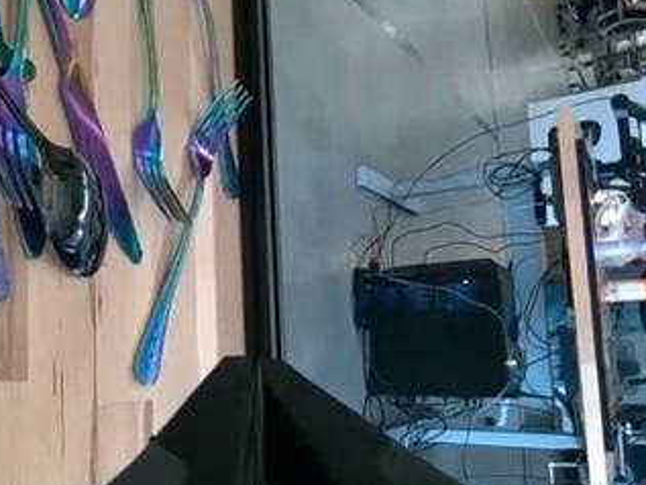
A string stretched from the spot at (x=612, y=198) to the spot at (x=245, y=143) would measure 2.26 metres.
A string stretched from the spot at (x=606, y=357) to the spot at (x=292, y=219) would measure 1.11 metres.
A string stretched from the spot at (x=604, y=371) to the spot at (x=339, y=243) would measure 0.93 metres.
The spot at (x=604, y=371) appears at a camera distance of 2.29 metres.
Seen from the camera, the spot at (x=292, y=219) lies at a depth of 2.12 metres.
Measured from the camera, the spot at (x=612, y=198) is 2.48 metres away.
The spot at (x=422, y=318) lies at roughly 2.46 metres from the camera.
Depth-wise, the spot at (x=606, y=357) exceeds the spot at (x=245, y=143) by 1.86 metres.
